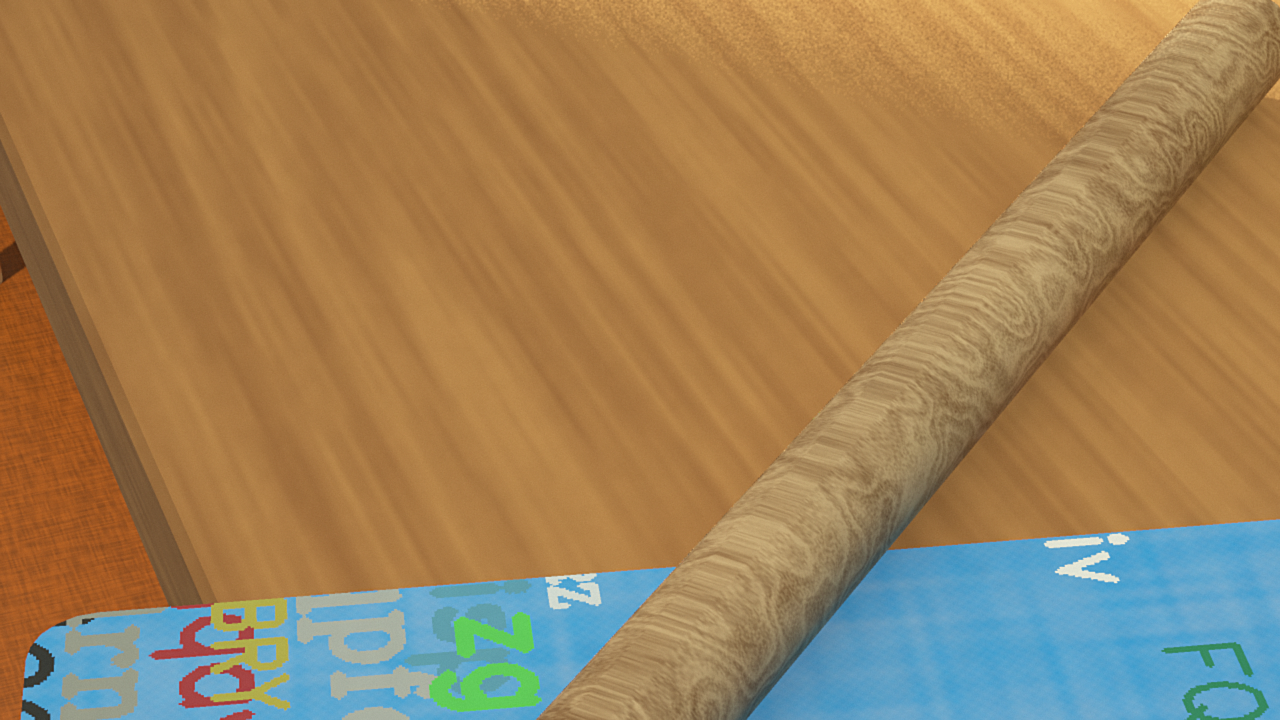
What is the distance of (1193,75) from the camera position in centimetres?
63.6

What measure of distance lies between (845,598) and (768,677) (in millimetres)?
31

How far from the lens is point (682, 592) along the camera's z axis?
1.594 feet

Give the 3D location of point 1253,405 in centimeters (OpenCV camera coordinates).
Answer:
(11.6, 0.9, 57.6)

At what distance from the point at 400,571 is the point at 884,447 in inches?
3.46

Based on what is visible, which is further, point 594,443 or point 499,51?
point 499,51

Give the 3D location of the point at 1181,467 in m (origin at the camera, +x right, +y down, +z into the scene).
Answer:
(0.100, 0.020, 0.559)

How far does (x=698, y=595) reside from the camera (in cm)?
48.5

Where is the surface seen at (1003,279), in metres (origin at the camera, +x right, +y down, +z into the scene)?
(0.068, -0.015, 0.566)

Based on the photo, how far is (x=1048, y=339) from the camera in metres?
0.570

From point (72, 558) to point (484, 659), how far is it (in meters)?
1.378

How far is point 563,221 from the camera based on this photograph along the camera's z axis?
638 mm

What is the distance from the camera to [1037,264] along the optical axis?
1.880ft

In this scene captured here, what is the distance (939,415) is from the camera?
1.758 feet

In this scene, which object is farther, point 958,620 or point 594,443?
point 594,443

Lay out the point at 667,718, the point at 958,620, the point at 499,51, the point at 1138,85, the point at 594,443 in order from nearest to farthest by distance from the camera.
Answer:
the point at 667,718 → the point at 958,620 → the point at 594,443 → the point at 1138,85 → the point at 499,51

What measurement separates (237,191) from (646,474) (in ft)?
0.453

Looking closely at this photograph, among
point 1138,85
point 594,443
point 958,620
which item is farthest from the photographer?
point 1138,85

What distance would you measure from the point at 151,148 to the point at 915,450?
21.7 centimetres

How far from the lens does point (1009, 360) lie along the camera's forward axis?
556 mm

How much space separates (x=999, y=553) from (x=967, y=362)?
0.035 m

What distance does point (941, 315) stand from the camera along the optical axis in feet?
1.822
